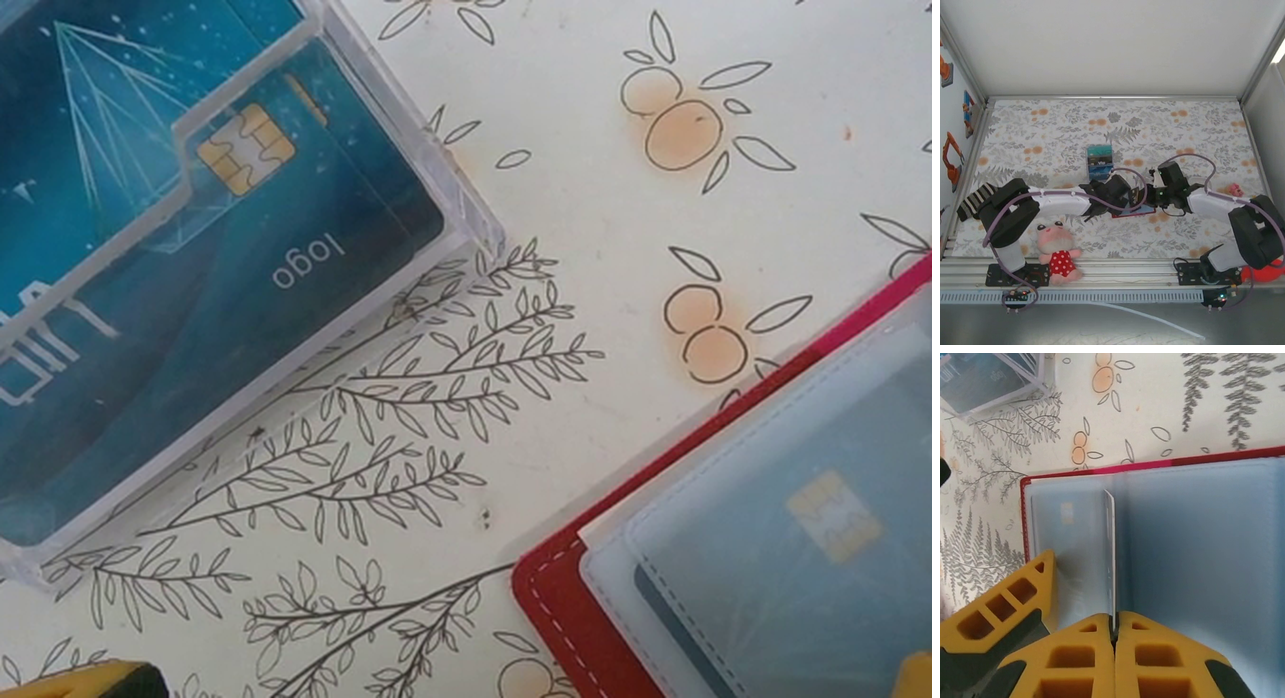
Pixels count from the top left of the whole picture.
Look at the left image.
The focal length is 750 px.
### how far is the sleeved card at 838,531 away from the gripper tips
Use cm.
Looks like 4.7 cm.

